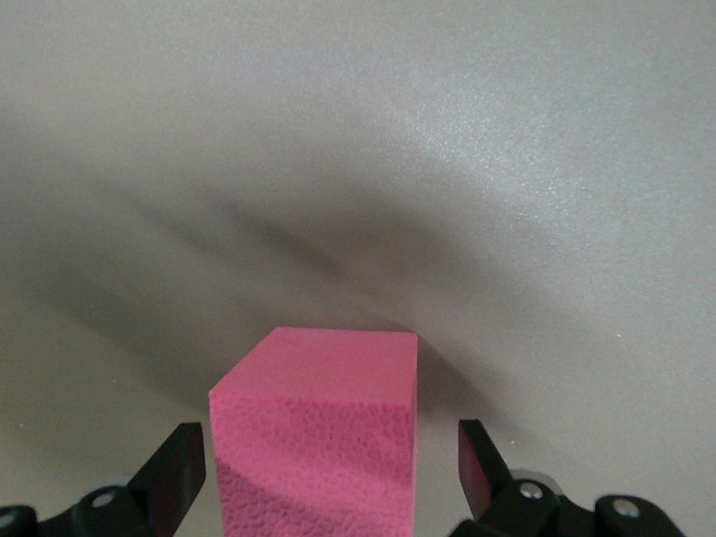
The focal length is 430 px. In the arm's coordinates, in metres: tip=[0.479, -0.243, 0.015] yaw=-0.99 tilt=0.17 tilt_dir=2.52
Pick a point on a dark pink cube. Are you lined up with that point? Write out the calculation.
Dark pink cube: at (319, 432)
Where the gripper would land: (332, 427)
Error right in the picture: about 0.005 m, ignoring height (the point only appears left of the landing spot because of the viewpoint)
Error up in the picture: about 0.021 m
Picture right, in the arm's axes = (cos(yaw), sin(yaw)) = (cos(-0.99), sin(-0.99)) = (0.549, -0.836)
Picture up, in the arm's axes = (-sin(yaw), cos(yaw)) = (0.836, 0.549)
Move = error right * picture right + error up * picture up = 0.005 * (0.549, -0.836) + 0.021 * (0.836, 0.549) = (0.020, 0.007) m
Target = tip + move = (0.479, -0.243) + (0.020, 0.007) = (0.499, -0.236) m
Distance to move = sqrt(0.020^2 + 0.007^2) = 0.021 m
Lined up (within 0.02 m)? 0.021 >= 0.02, so no
